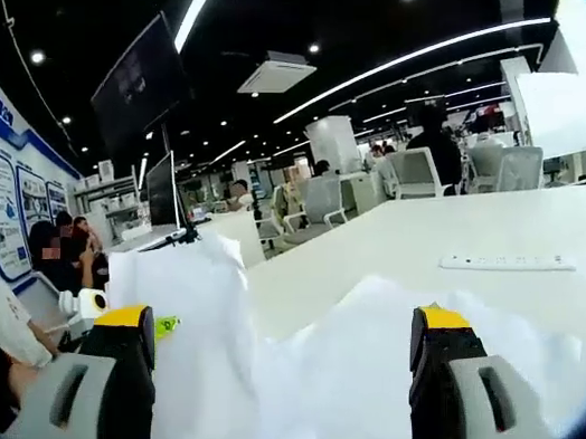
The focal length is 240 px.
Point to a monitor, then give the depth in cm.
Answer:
(161, 193), 72.8 cm

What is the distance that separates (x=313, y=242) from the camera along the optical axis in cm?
75.1

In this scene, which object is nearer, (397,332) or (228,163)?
(397,332)

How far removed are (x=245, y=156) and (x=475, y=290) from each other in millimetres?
5263

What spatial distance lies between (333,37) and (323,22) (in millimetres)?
413

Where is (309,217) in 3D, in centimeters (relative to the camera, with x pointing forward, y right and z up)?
(265.6, 18.3, 2.5)

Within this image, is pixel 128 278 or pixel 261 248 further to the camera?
pixel 261 248

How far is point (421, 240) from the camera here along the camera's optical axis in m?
0.52

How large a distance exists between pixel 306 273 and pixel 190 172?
4990 mm

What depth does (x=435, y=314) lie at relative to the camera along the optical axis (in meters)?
0.09

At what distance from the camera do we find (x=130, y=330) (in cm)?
7.2

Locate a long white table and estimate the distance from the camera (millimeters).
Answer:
(461, 230), 486 millimeters

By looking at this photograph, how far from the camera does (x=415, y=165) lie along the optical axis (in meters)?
1.71

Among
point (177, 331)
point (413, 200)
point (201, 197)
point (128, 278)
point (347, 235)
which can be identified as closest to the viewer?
point (177, 331)

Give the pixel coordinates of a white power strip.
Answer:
(506, 263)

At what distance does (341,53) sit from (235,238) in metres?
3.28

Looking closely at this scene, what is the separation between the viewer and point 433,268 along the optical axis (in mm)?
381

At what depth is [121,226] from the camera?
12.820 ft

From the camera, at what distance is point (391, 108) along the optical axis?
5.15m

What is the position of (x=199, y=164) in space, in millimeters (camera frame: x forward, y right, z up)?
(4911, -2102, 1223)
